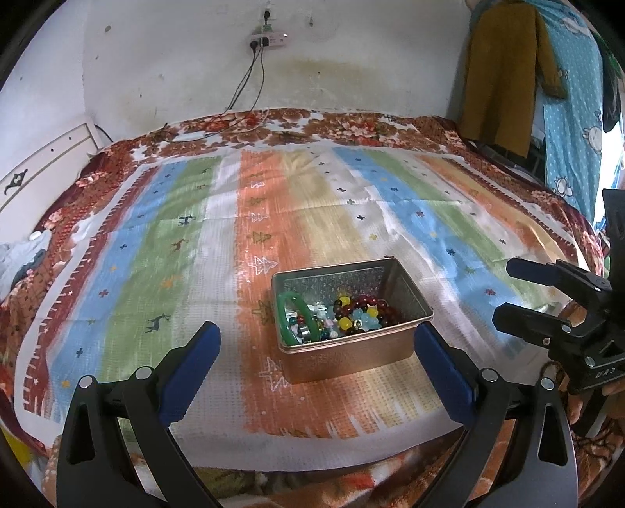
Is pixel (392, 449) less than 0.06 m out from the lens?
No.
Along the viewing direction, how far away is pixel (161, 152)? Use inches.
That's 28.8 in.
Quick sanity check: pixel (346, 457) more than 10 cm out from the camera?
Yes.
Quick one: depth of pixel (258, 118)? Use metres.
I'd say 0.930 m.
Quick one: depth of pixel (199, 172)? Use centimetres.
Estimated at 59.1 cm.
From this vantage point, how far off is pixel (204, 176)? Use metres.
Roughly 0.568 m.
